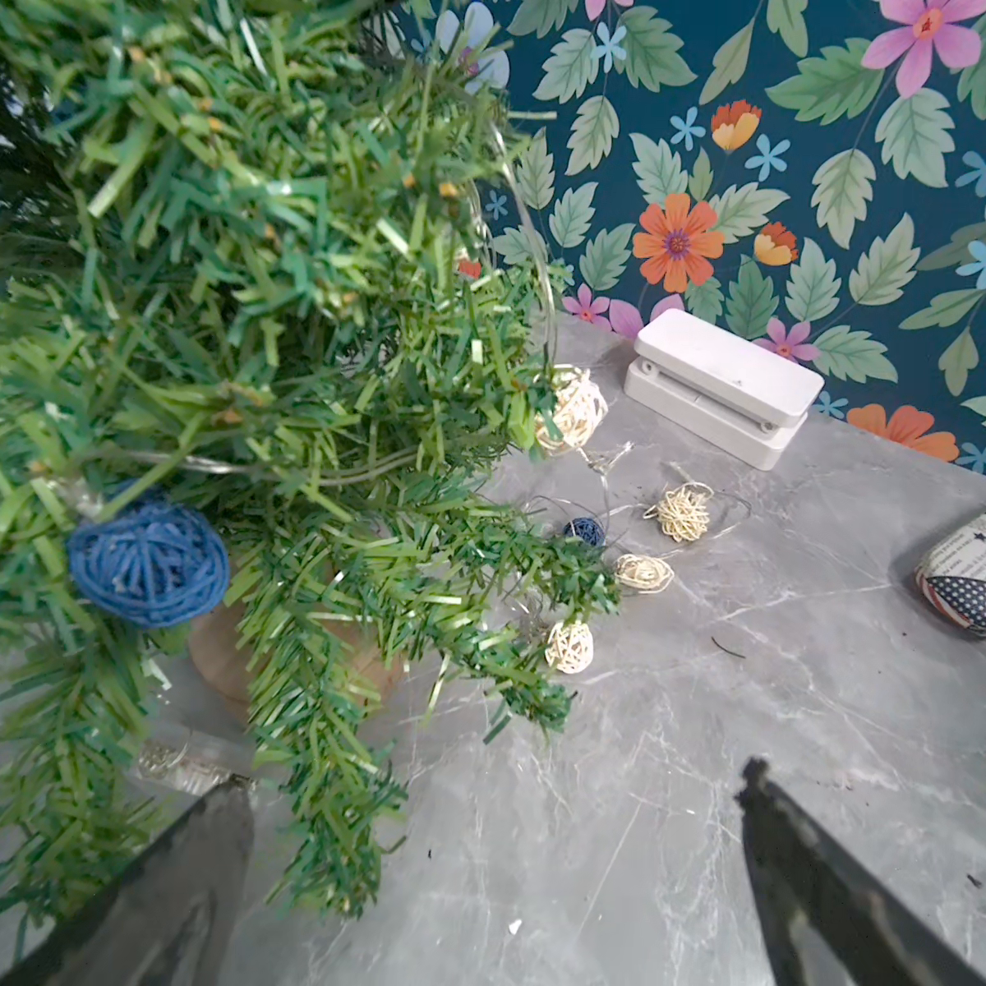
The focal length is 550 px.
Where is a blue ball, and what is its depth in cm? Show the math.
Pixel: (149, 563)
Endpoints: (124, 511), (177, 624)
Apparent size = √((177 − 124)² + (624 − 511)²) = 125 px
Real size ≈ 2.5 cm
Depth = focal length × real size ÷ apparent size = 550 × 2.5 ÷ 125 = 11.0 cm
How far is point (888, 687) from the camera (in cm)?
33.2
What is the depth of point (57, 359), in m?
0.101
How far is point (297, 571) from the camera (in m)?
0.160
